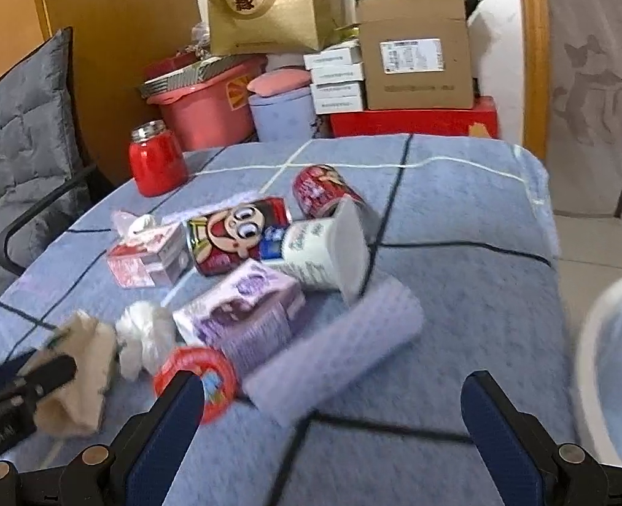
Depth to the purple carton at (x=239, y=320), please. (in m) No need to be exact. -> Looks like 0.22 m.
Depth to the white cup at (x=325, y=252), please. (in m) No need to be exact. -> Looks like 0.24 m.
Depth to the red round lid at (x=217, y=365), please. (in m) No need to be exact. -> Looks like 0.20 m.
Depth to the bag at (x=86, y=381), please. (in m) No need to be exact. -> Looks like 0.22 m.
Depth to the spot at pixel (x=559, y=407), please. (in m) No need to be exact. -> Looks like 0.16 m.
Depth to the lavender cloth at (x=338, y=350), please. (in m) No need to be exact. -> Looks like 0.19 m.
